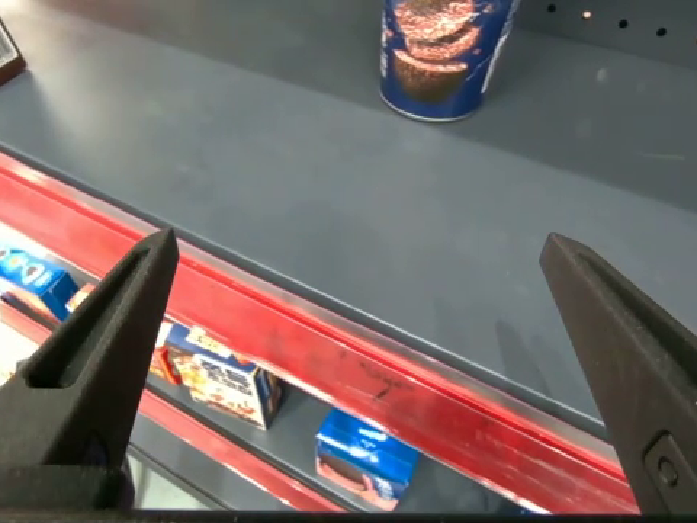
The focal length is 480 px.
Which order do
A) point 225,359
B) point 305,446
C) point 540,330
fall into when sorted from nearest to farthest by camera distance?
point 540,330, point 225,359, point 305,446

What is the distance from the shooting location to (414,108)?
271mm

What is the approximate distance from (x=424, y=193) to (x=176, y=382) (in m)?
0.437

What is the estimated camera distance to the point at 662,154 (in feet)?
0.862

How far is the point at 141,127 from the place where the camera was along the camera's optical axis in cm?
26.5

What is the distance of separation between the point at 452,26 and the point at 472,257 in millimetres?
116

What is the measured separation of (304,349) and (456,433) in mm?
72

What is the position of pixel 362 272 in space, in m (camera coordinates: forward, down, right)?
(0.212, 0.005, 0.006)

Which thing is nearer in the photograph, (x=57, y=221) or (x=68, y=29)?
(x=57, y=221)

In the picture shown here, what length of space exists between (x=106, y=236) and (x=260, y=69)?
147 millimetres

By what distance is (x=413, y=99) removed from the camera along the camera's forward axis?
10.58 inches

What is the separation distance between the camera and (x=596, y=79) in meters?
0.304

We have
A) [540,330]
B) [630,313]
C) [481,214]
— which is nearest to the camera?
[630,313]

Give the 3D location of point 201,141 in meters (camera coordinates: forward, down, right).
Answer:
(0.260, -0.066, -0.082)

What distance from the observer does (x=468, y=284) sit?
0.211 meters

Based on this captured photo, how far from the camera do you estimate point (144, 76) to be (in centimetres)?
29.3

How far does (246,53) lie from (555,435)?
0.285 meters

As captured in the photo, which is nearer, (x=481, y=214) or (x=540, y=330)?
(x=540, y=330)

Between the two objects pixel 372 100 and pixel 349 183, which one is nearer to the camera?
pixel 349 183

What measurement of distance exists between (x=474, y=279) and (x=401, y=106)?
119mm

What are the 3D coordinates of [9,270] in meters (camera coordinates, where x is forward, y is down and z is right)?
(0.453, 0.009, -0.335)

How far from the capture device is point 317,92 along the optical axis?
290 millimetres

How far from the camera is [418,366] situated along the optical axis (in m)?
0.188
